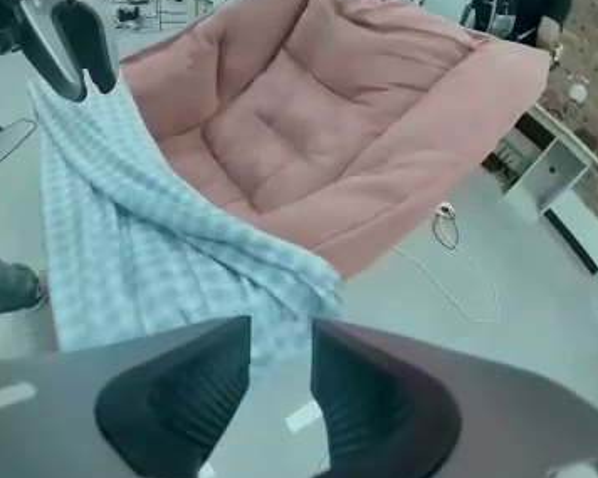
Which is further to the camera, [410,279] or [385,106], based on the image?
[410,279]

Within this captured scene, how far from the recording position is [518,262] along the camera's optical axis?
138.7 centimetres

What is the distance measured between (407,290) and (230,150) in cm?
88.5

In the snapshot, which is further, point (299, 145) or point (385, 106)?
point (299, 145)

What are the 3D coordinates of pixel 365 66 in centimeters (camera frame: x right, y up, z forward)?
(12.4, 30.7, 38.5)

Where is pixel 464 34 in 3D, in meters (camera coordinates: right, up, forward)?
(0.283, 0.326, 0.295)

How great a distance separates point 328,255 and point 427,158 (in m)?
0.149

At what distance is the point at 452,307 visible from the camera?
1043mm

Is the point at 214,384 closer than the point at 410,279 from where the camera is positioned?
Yes

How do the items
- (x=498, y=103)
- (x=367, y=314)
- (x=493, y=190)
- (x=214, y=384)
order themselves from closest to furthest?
(x=214, y=384) < (x=498, y=103) < (x=367, y=314) < (x=493, y=190)

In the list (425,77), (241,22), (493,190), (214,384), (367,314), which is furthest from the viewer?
(493,190)

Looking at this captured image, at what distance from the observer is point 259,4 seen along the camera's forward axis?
41.6 cm

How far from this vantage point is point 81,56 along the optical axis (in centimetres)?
16.1

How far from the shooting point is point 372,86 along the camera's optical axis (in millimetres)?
393

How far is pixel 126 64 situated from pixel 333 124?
0.459 m

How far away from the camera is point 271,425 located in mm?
639

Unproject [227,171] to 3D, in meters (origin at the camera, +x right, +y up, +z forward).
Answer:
(-0.163, 0.151, 0.550)

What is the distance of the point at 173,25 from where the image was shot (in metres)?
2.140

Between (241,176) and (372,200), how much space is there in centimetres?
35.3

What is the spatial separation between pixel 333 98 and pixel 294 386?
2.519 feet

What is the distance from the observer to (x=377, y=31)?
35.0 centimetres

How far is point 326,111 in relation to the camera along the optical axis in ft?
1.481

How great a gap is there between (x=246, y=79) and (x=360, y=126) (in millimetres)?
309
